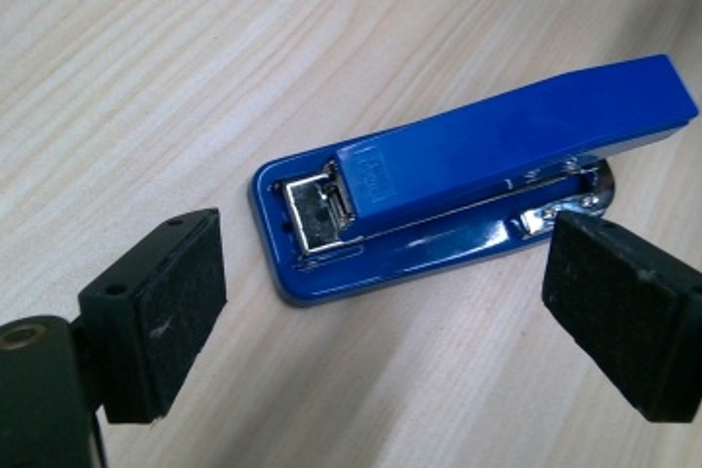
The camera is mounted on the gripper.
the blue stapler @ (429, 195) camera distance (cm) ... 11.7
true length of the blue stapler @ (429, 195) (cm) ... 13.7
